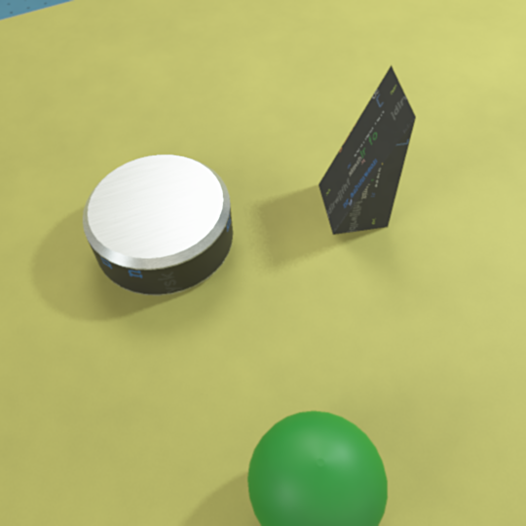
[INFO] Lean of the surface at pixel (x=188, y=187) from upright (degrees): 90
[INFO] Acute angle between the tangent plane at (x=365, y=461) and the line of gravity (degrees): 51
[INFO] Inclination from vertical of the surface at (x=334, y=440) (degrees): 67
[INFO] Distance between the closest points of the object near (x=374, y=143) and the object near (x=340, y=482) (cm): 13
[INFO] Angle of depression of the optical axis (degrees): 55
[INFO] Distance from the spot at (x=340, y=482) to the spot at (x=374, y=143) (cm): 18
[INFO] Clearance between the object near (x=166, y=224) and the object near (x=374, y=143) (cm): 6
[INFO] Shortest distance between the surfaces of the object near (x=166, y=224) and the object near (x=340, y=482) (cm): 10
